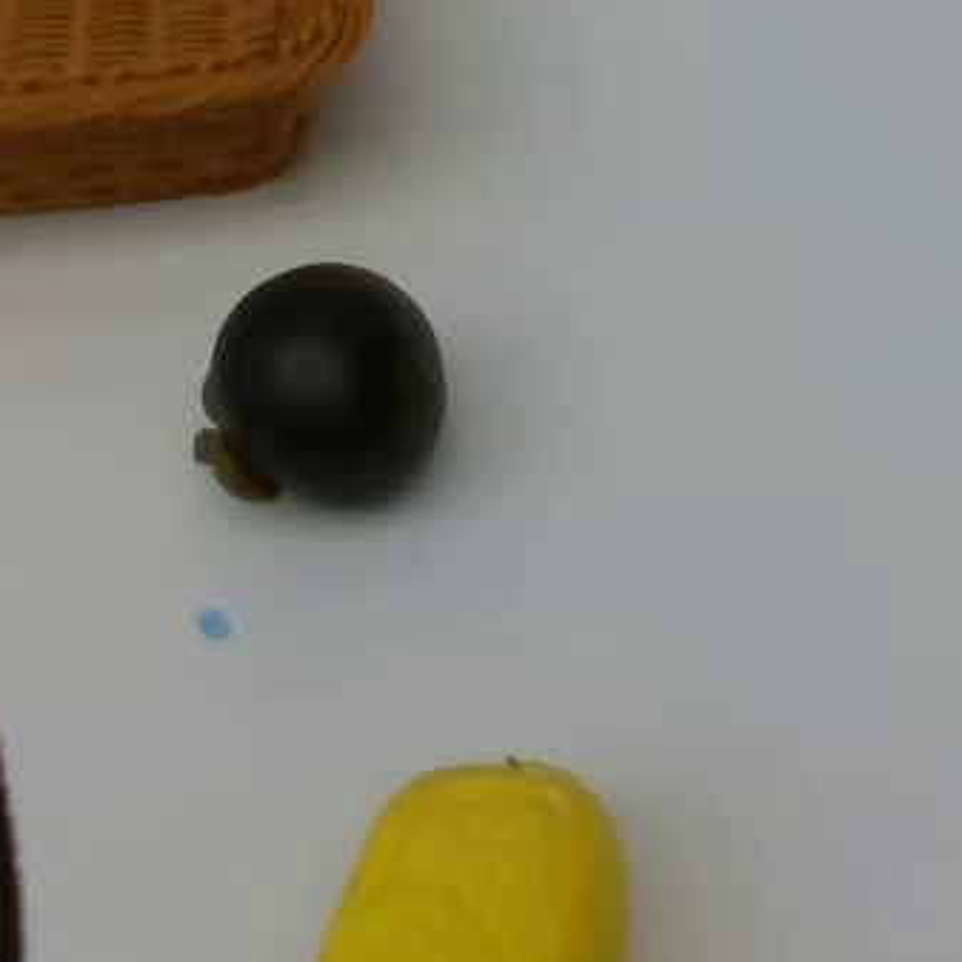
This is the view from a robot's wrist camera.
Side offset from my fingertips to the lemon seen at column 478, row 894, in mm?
Left by 30 millimetres

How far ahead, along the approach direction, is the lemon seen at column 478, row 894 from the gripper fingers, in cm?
16.8 centimetres

